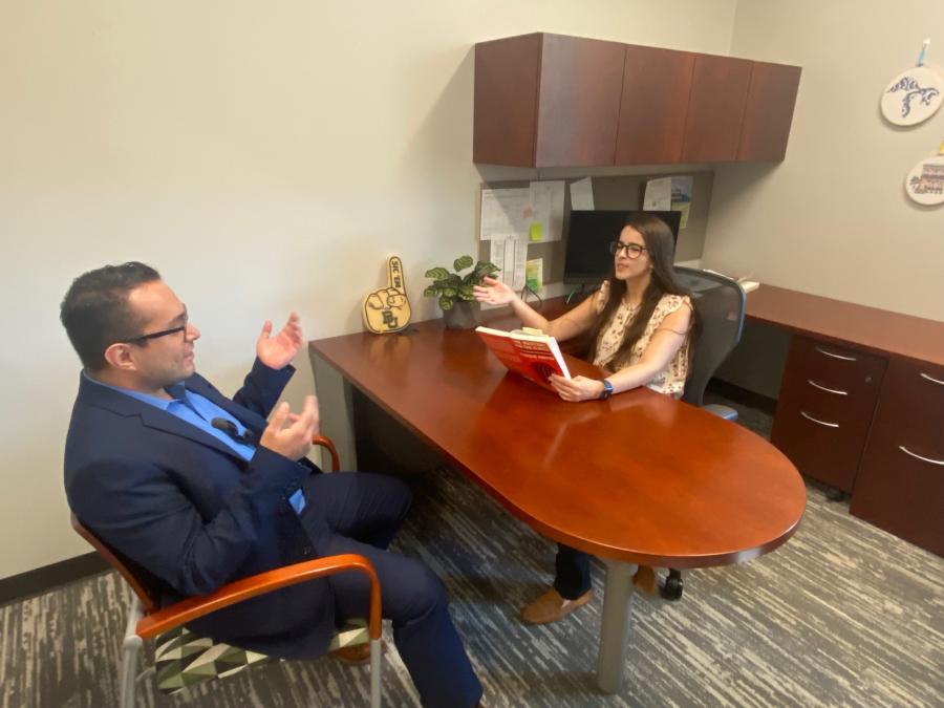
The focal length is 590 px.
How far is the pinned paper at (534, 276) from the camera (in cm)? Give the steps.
Edges: (537, 258), (536, 294)
Actual size ≈ 17.2 cm
Size in pixels = √((537 − 536)² + (294 − 258)²) = 36 px
Distance = focal length × actual size ÷ size in pixels = 590 × 17.2 ÷ 36 = 281.9 cm
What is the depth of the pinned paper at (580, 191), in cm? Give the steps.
Edges: (585, 177), (585, 210)
Actual size ≈ 15.8 cm
Size in pixels = 210 − 177 = 33 px
Distance = focal length × actual size ÷ size in pixels = 590 × 15.8 ÷ 33 = 282.5 cm
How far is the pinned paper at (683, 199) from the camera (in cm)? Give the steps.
Edges: (682, 175), (680, 228)
Actual size ≈ 29.5 cm
Size in pixels = √((682 − 680)² + (228 − 175)²) = 53 px
Distance = focal length × actual size ÷ size in pixels = 590 × 29.5 ÷ 53 = 328.4 cm
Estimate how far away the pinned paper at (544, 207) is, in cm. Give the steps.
Edges: (547, 180), (546, 242)
Actual size ≈ 28.8 cm
Size in pixels = √((547 − 546)² + (242 − 180)²) = 62 px
Distance = focal length × actual size ÷ size in pixels = 590 × 28.8 ÷ 62 = 274.1 cm
